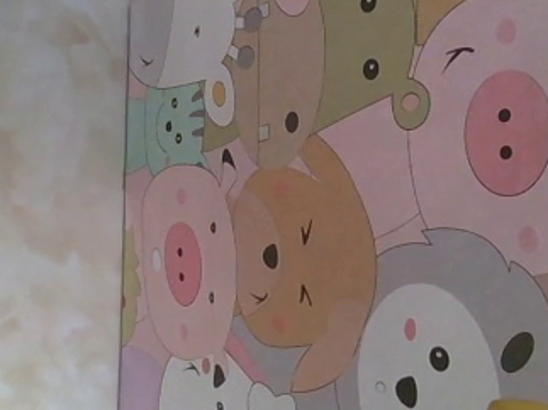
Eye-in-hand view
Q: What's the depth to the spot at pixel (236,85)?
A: 213 millimetres
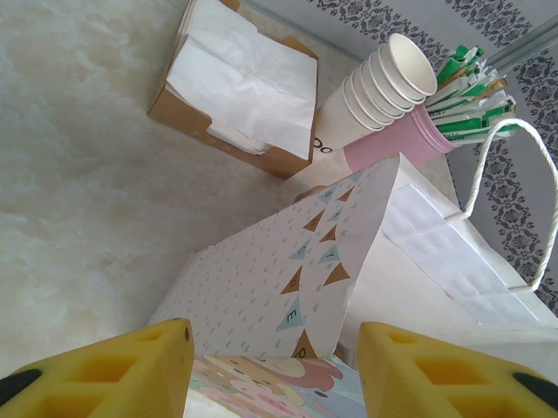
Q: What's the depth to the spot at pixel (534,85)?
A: 749 millimetres
